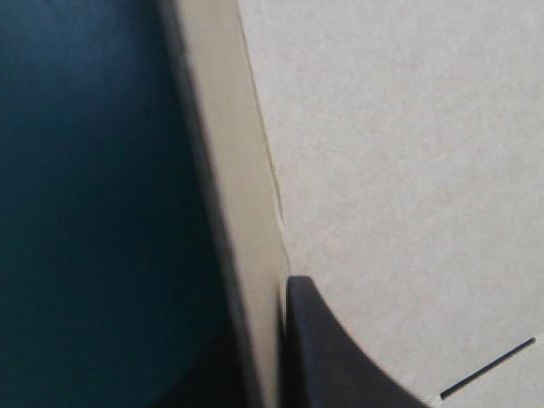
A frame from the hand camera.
Is the camera more than 40 cm away from the spot at pixel <433, 204>? Answer: no
How far away does the spot at pixel <483, 153> sit from the point where this was shot, in centimetres? A rough figure will do. Reply in plain English. Answer: The range from the camera to the spot at pixel <483, 153> is 22 cm.
Can you tell if the spot at pixel <532, 49> is more than 10 cm away from the camera? Answer: yes
